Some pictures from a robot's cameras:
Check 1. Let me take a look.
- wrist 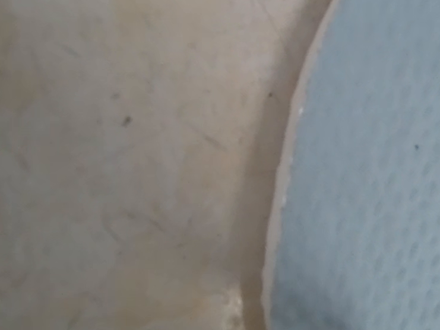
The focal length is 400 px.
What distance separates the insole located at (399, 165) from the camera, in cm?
approx. 9.3 cm

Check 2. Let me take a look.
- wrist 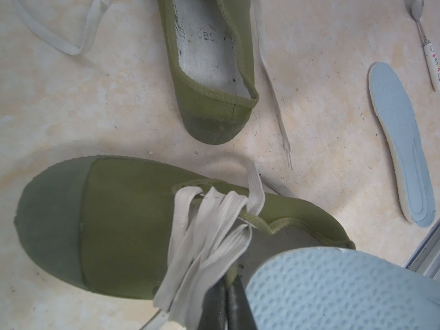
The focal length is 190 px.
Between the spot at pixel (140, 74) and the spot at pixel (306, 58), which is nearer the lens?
the spot at pixel (140, 74)

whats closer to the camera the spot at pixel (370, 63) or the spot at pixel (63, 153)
the spot at pixel (63, 153)

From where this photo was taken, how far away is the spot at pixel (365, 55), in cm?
approx. 30.3 cm

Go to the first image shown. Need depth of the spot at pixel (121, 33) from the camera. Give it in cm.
approx. 7.5 cm

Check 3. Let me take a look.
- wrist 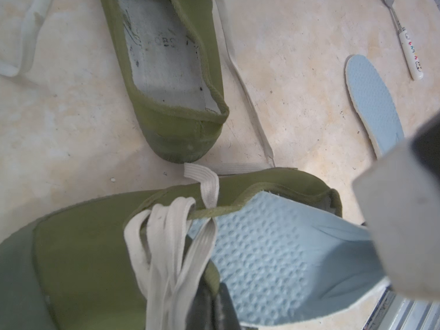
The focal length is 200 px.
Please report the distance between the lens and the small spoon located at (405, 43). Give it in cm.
approx. 37.1 cm

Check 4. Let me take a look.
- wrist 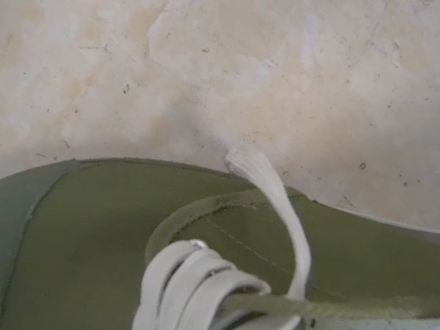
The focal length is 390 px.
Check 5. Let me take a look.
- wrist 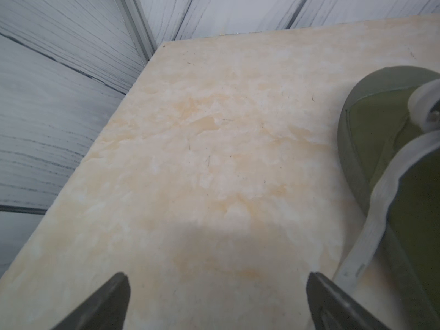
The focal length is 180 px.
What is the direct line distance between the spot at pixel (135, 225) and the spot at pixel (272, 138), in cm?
approx. 16.2 cm

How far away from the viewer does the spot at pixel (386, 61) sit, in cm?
approx. 24.8 cm

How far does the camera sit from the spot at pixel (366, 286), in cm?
approx. 12.2 cm

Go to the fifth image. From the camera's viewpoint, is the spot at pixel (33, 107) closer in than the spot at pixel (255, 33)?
yes

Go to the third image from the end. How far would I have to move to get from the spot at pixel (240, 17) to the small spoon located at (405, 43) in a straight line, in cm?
approx. 31.3 cm

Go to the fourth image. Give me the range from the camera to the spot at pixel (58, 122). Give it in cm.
approx. 18.1 cm

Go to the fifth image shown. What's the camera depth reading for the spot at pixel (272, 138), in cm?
approx. 20.6 cm

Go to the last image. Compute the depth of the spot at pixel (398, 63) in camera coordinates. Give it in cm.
approx. 24.4 cm

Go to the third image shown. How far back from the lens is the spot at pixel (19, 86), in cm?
approx. 15.2 cm

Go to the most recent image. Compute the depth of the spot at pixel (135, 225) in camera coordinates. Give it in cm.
approx. 17.0 cm

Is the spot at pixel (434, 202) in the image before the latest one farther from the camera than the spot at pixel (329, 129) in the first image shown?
yes

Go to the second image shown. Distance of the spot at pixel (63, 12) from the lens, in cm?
approx. 18.5 cm

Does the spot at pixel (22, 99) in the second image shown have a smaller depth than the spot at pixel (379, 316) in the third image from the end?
yes

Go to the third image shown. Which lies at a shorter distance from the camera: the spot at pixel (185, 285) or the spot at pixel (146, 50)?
the spot at pixel (185, 285)

